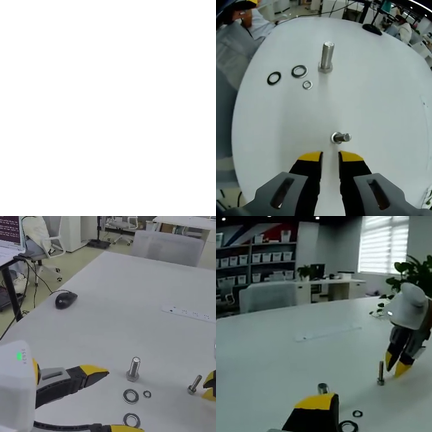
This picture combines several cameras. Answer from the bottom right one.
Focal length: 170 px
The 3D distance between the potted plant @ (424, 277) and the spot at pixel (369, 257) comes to 350 centimeters.
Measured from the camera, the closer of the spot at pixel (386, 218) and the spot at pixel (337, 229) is the spot at pixel (386, 218).
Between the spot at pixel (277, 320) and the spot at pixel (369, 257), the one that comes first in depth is the spot at pixel (277, 320).
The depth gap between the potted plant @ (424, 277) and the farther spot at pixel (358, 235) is 348 centimeters.
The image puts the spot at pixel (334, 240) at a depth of 551 centimeters.
